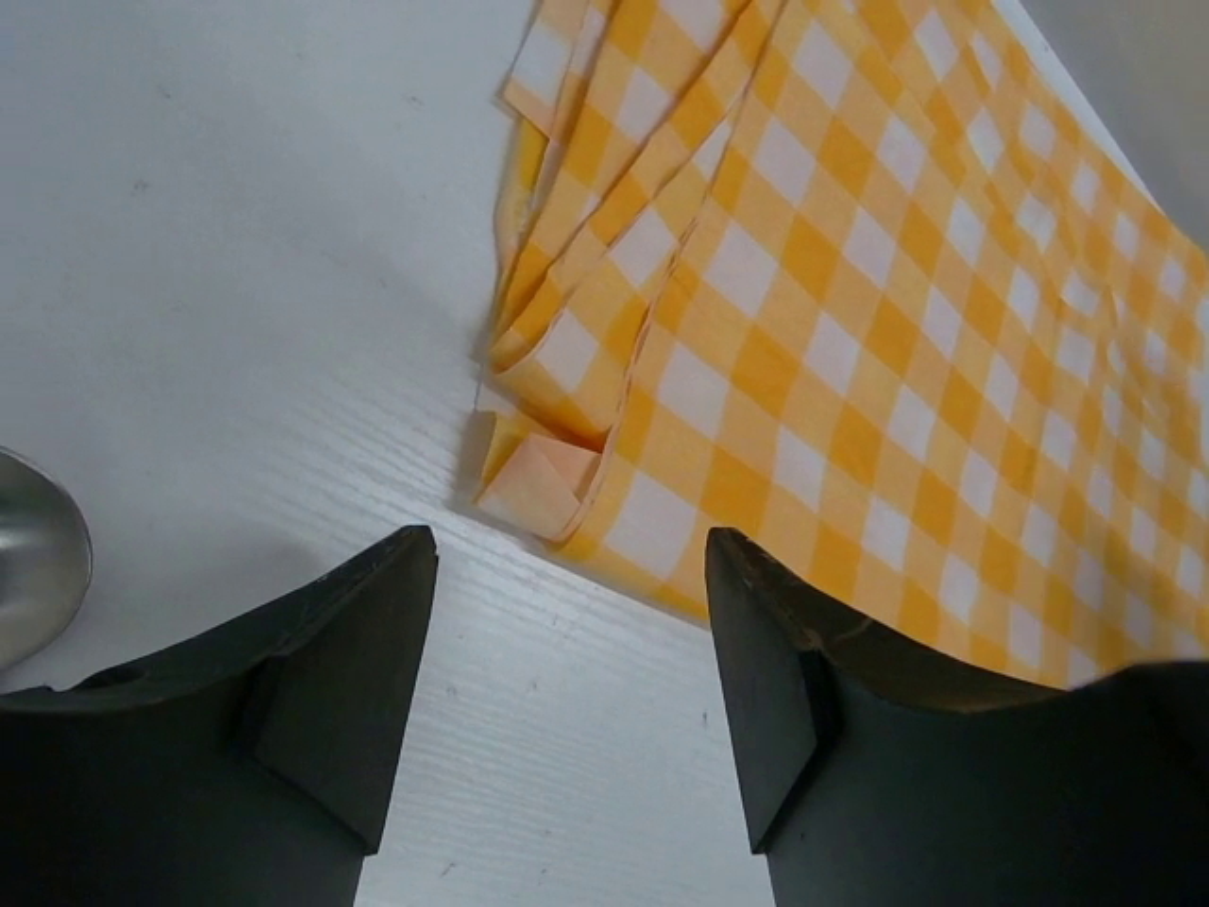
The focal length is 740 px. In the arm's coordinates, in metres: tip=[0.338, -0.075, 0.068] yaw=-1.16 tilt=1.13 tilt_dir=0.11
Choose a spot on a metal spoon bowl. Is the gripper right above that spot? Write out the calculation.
Metal spoon bowl: at (44, 530)
Spot straight below the gripper: (465, 553)
Offset right in the picture ≈ -0.092 m
Offset up in the picture ≈ 0.003 m
Picture right, in the arm's axes = (cos(yaw), sin(yaw)) = (cos(-1.16), sin(-1.16)) = (0.399, -0.917)
Picture up, in the arm's axes = (-sin(yaw), cos(yaw)) = (0.917, 0.399)
Move = offset right × picture right + offset up × picture up = -0.092 × (0.399, -0.917) + 0.003 × (0.917, 0.399) = (-0.034, 0.086) m
New position = tip + move = (0.338, -0.075) + (-0.034, 0.086) = (0.304, 0.011) m
Length of the move = √((-0.034)² + 0.086²) = 0.092 m
Lined up (within 0.02 m)? 0.092 ≥ 0.02, so no
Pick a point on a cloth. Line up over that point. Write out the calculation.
Cloth: at (841, 303)
Spot straight below the gripper: (465, 553)
Offset right in the picture ≈ 0.144 m
Offset up in the picture ≈ 0.097 m
Picture right, in the arm's axes = (cos(yaw), sin(yaw)) = (cos(-1.16), sin(-1.16)) = (0.399, -0.917)
Picture up, in the arm's axes = (-sin(yaw), cos(yaw)) = (0.917, 0.399)
Move = offset right × picture right + offset up × picture up = 0.144 × (0.399, -0.917) + 0.097 × (0.917, 0.399) = (0.146, -0.093) m
New position = tip + move = (0.338, -0.075) + (0.146, -0.093) = (0.484, -0.168) m
Length of the move = √(0.146² + (-0.093)²) = 0.173 m
Already lined up (within 0.02 m)? 0.173 ≥ 0.02, so no
